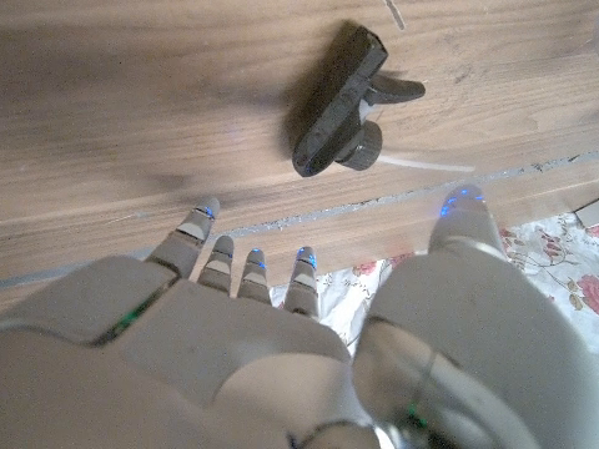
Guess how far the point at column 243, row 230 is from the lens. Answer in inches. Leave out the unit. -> 11.5
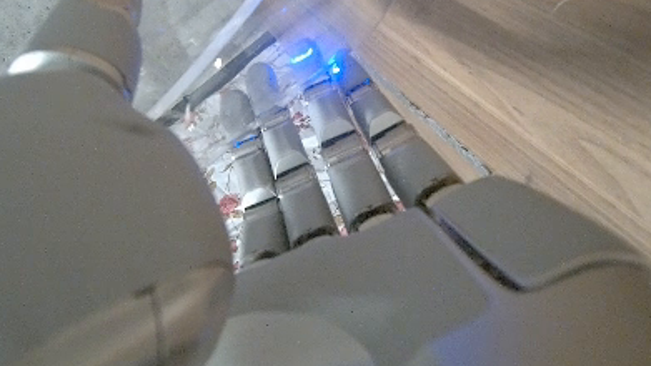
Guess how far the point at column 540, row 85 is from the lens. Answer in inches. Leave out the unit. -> 6.6
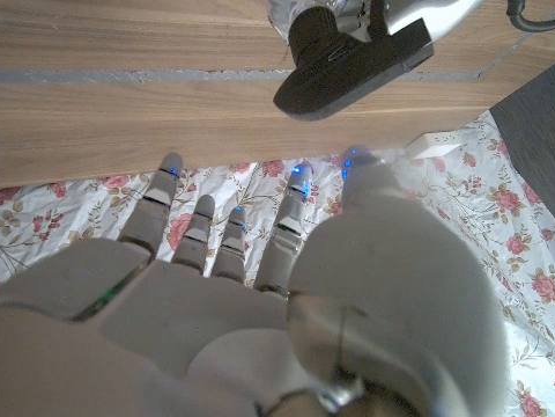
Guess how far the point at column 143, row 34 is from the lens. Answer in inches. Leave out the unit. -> 11.9
